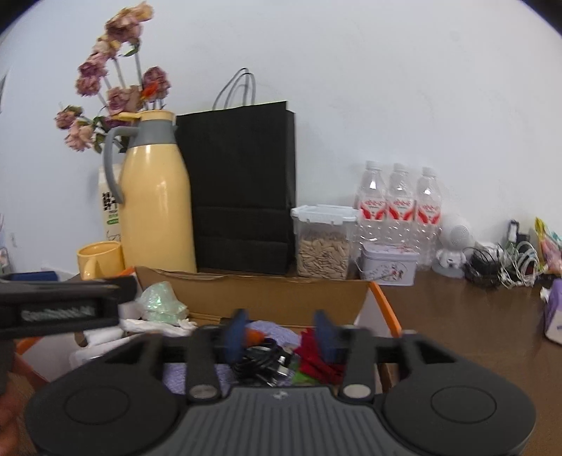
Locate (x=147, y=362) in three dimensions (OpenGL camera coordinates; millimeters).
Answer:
(-40, -33, -66)

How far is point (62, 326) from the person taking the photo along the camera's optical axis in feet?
0.253

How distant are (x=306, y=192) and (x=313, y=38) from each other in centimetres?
38.3

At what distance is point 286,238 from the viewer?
0.490 m

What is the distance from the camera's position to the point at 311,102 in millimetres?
507

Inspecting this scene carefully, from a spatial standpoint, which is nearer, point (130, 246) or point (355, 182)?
point (130, 246)

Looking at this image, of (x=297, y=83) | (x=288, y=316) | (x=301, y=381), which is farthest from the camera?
(x=297, y=83)

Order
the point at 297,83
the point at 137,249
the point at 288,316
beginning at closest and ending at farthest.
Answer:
the point at 288,316, the point at 137,249, the point at 297,83

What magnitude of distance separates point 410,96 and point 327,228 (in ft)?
1.216

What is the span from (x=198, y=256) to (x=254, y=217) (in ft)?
0.510

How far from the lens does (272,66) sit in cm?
49.3

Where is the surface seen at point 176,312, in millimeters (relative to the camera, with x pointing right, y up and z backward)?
(-128, -72, -295)

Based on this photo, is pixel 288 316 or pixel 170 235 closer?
pixel 288 316

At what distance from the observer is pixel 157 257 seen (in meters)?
0.405

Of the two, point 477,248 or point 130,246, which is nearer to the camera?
point 130,246

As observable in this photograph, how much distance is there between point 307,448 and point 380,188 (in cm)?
54.0

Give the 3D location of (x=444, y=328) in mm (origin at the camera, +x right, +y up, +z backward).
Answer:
(236, -108, -314)

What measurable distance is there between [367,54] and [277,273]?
21.10 inches

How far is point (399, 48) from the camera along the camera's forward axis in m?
0.419

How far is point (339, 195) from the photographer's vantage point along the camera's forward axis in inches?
22.08

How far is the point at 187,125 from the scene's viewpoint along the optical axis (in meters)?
0.478

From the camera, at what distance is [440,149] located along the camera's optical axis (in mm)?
478

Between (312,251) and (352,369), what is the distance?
0.408 meters
